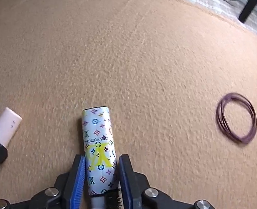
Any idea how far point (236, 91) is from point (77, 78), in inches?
About 6.6 in
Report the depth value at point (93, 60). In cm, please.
About 17.1 cm
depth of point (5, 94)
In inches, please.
About 6.0 in
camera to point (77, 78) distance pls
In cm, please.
About 16.1 cm
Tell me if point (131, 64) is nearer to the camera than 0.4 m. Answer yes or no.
Yes
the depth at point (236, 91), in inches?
About 6.3 in
